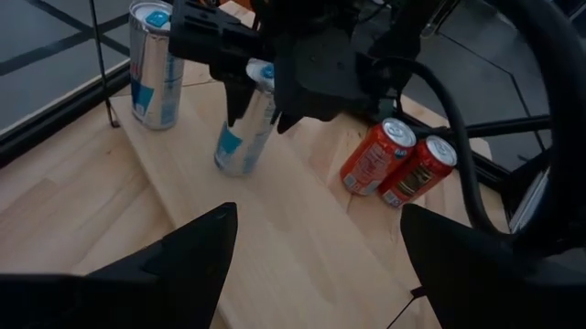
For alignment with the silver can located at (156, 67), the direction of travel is left.
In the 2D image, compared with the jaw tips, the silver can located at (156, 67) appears higher.
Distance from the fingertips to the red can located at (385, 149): 31.8 centimetres.
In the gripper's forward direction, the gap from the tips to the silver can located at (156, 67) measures 21.6 centimetres.
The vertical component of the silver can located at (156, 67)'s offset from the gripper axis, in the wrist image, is 4.9 centimetres up.
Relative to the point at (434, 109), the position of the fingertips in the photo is lower.
